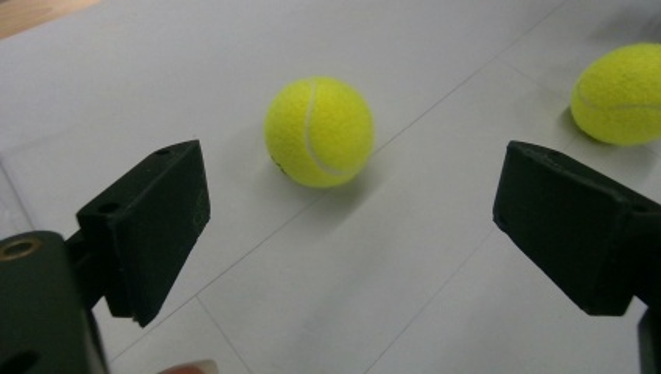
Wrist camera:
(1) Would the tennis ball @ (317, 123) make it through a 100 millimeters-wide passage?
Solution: Yes
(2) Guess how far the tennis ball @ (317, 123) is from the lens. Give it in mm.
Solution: 178 millimeters
